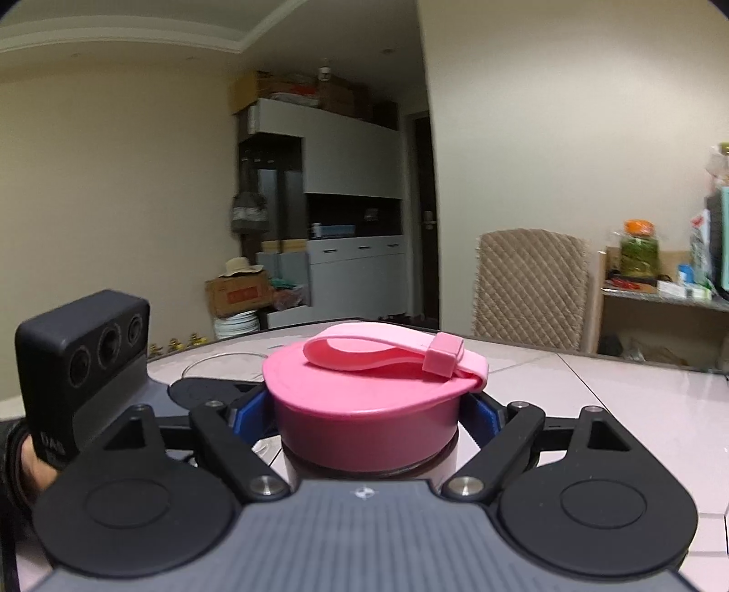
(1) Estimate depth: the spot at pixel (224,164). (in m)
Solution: 2.09 metres
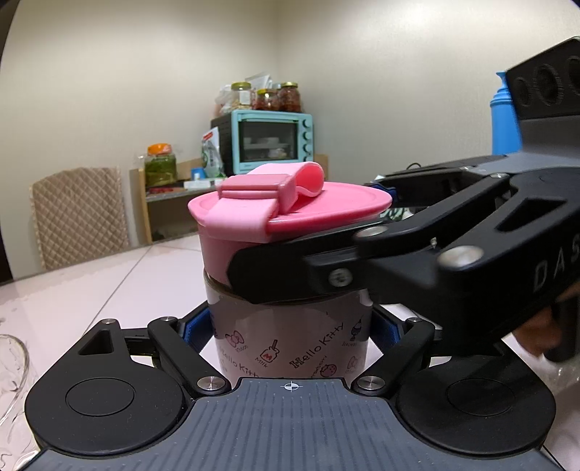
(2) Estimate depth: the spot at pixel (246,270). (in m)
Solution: 0.09 metres
